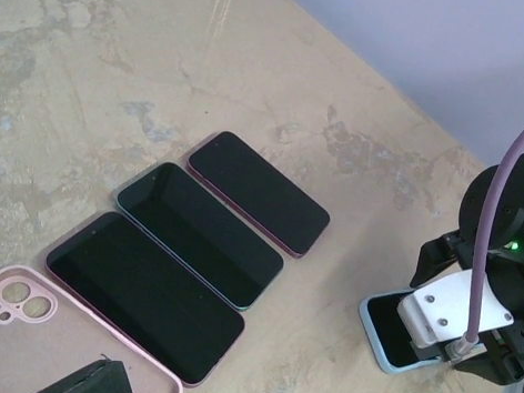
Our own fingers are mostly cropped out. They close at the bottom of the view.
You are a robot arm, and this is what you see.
(1) How far the fingers are from the case at [31, 335]?
Solution: 27.2 centimetres
(2) From where this photo was taken, how far away is the dark phone at [110, 263]?
Solution: 32.8 centimetres
(3) How much lateral travel brings the tool tip in line with the dark phone at [110, 263]?
Solution: left: 16.3 centimetres
